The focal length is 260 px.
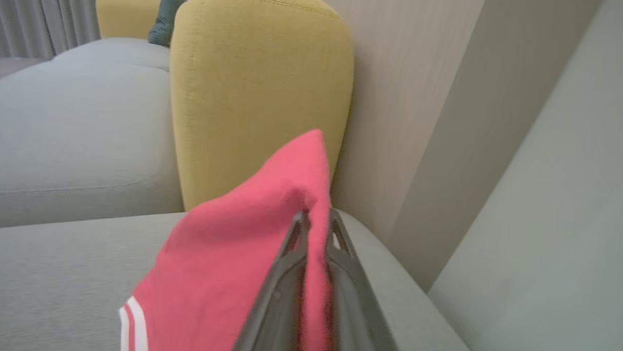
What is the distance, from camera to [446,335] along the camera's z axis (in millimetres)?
245

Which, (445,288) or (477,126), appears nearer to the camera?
(477,126)

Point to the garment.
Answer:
[225, 269]

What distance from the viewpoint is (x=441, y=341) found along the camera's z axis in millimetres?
237

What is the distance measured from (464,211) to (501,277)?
5.04 inches

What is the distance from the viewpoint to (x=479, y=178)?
41.8 cm

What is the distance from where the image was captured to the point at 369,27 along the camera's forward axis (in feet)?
1.510

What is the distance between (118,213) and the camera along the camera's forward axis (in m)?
0.452

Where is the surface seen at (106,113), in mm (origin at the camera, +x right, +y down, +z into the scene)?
(-520, -158, 656)

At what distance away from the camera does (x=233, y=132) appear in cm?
42.1

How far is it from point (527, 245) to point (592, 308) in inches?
4.30

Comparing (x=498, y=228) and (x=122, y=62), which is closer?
(x=498, y=228)

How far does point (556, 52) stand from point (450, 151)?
18.2cm

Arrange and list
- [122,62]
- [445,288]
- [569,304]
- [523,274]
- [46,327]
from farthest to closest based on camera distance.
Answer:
[122,62] → [445,288] → [523,274] → [569,304] → [46,327]

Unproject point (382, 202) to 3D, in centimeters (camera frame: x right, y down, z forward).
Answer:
(12.3, 4.7, 44.3)

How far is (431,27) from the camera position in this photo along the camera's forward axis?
0.350 m

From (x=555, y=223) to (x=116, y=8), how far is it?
2844mm

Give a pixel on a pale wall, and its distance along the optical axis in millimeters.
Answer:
(500, 92), 346 millimeters

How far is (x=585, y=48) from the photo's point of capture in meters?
0.332
